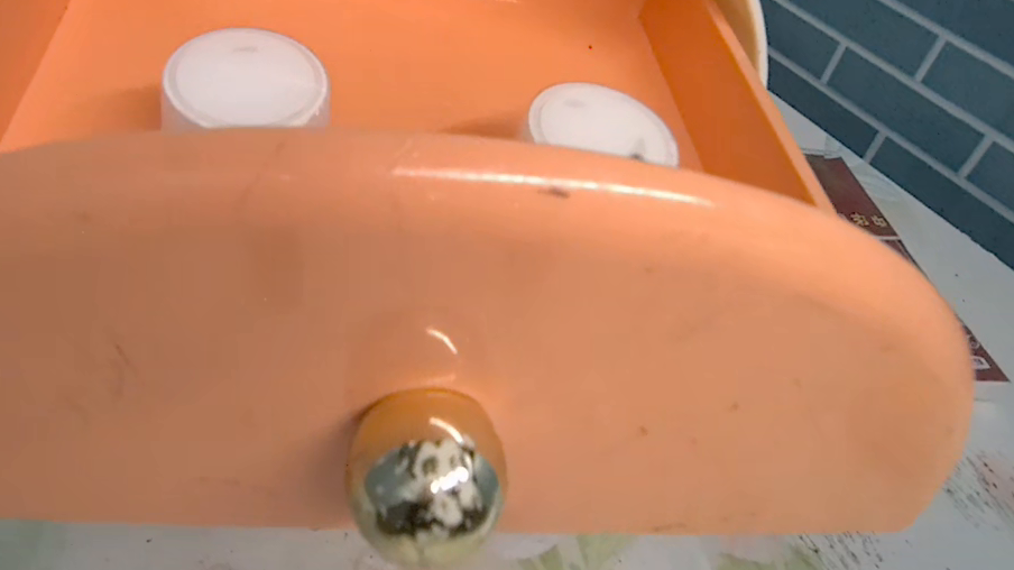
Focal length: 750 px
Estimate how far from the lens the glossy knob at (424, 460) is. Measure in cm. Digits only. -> 9.9
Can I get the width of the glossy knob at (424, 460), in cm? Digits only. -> 2.1
